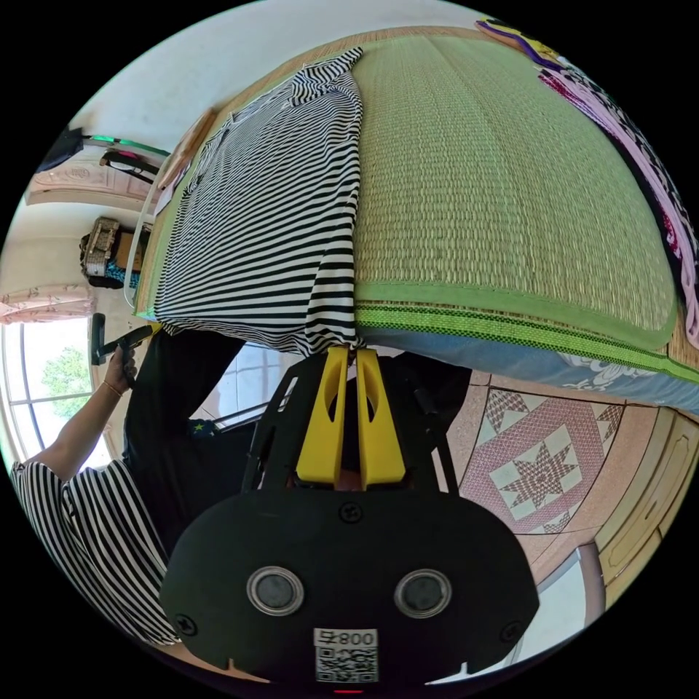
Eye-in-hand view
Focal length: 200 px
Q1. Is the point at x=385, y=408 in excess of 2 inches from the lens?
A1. yes

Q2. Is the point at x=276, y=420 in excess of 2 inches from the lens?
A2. yes

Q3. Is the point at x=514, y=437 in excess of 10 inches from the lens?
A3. yes

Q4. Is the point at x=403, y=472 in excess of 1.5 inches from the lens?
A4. yes

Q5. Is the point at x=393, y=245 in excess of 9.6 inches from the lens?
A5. no

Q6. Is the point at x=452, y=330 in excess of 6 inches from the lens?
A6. no

